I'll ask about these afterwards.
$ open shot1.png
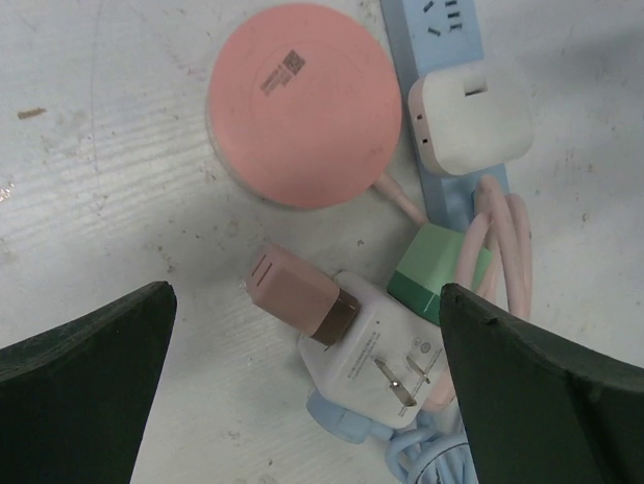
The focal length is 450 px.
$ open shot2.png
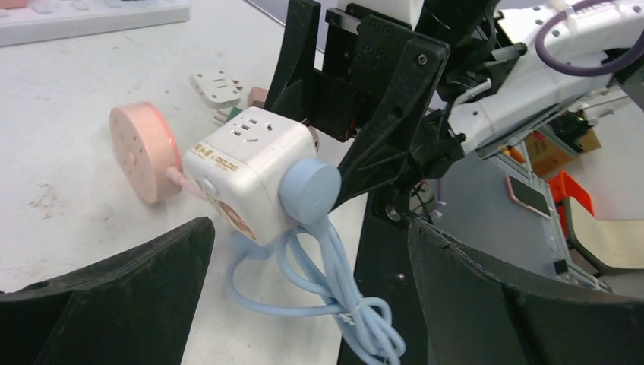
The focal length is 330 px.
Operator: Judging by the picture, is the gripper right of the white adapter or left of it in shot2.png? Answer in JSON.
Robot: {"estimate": "right"}
